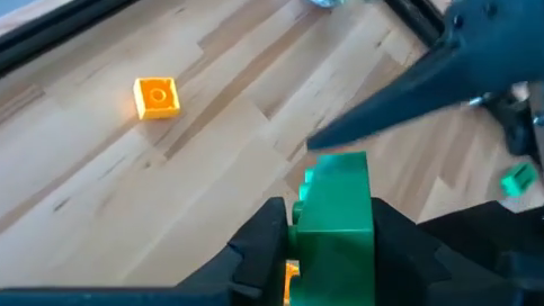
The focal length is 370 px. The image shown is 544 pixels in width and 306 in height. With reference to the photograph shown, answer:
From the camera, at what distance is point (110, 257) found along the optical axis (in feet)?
0.985

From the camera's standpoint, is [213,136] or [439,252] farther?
[213,136]

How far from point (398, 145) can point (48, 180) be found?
1.312ft

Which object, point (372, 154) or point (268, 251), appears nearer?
point (268, 251)

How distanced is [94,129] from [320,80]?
10.59 inches

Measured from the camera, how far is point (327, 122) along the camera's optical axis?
1.468 feet

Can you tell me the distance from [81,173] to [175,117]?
0.098 meters

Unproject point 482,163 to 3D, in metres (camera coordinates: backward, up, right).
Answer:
(-0.561, -0.017, 0.336)

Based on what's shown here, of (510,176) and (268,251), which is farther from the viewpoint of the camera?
(510,176)

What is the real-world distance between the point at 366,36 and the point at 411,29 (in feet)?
0.374

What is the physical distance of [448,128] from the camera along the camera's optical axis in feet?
1.813

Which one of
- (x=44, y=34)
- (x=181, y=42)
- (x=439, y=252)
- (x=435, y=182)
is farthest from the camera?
(x=435, y=182)

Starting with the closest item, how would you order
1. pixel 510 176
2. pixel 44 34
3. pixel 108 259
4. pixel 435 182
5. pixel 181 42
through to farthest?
pixel 108 259 < pixel 44 34 < pixel 181 42 < pixel 435 182 < pixel 510 176

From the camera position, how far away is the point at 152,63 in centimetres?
37.3

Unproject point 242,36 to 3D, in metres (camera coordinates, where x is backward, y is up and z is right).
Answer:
(-0.436, 0.139, -0.034)

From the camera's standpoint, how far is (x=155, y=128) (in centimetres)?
35.2

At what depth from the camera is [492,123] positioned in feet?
2.013

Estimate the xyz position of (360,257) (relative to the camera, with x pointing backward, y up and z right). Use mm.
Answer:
(-87, -25, 22)

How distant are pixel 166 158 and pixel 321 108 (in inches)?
7.89

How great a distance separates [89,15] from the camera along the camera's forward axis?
1.158ft

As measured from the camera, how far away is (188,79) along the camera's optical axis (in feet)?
1.262

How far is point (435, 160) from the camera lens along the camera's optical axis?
1.682 feet
